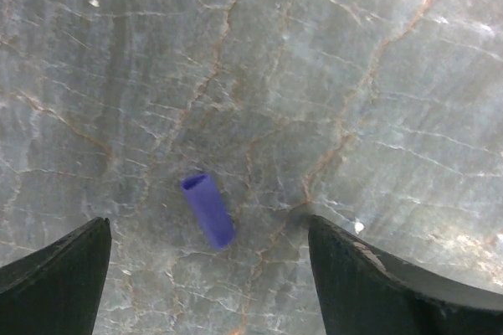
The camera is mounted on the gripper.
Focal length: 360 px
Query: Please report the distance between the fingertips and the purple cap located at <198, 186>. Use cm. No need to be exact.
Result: 2 cm.
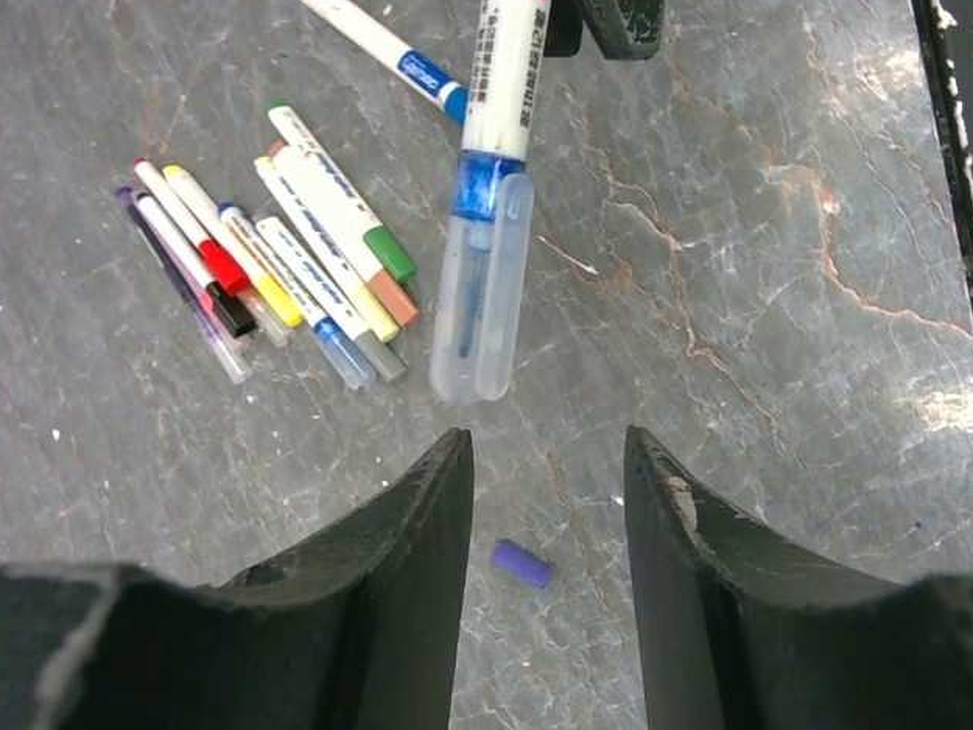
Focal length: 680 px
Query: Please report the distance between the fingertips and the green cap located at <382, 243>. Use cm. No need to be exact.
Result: 22 cm.
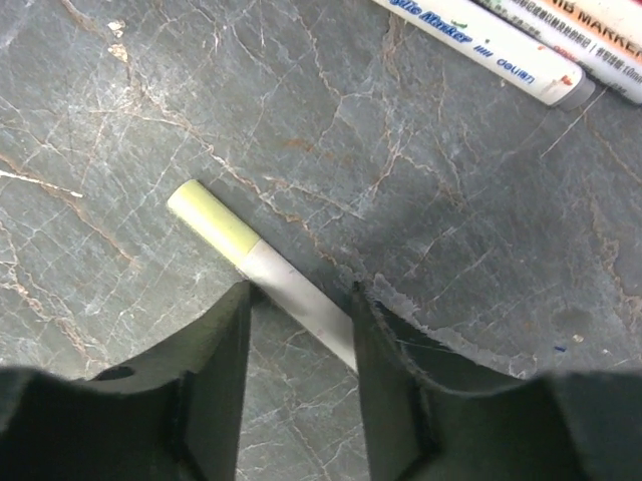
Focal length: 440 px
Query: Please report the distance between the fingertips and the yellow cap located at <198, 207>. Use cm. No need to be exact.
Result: 4 cm.
